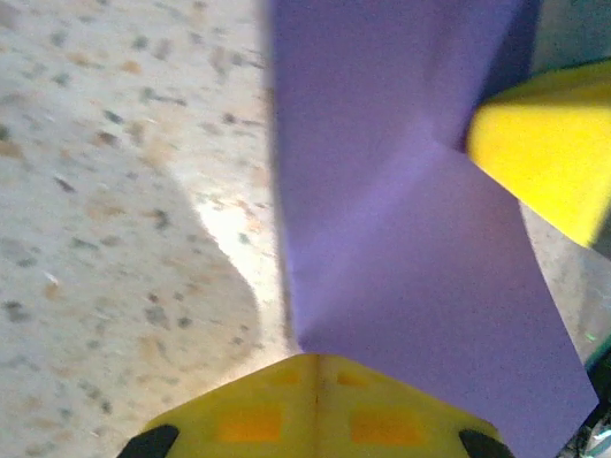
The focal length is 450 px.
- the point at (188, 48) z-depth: 67 mm
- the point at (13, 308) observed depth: 65 mm
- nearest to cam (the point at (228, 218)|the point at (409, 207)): the point at (228, 218)
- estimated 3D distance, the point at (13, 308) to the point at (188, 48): 46 mm
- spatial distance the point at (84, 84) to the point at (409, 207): 80 mm
